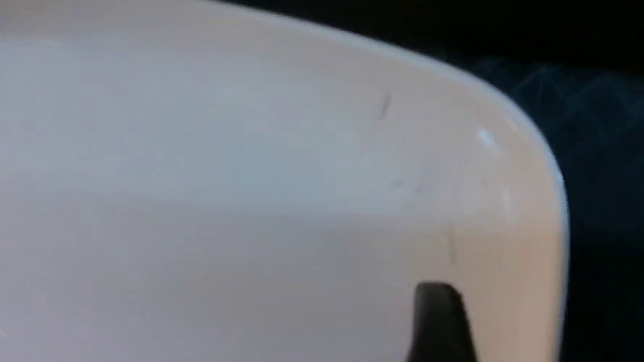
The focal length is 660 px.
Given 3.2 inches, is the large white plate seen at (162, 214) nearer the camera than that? No
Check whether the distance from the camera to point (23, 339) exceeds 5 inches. Yes
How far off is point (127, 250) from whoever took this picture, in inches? 7.4
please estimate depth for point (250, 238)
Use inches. 7.1
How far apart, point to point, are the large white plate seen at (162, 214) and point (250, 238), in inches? 1.0
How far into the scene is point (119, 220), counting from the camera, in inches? 7.5
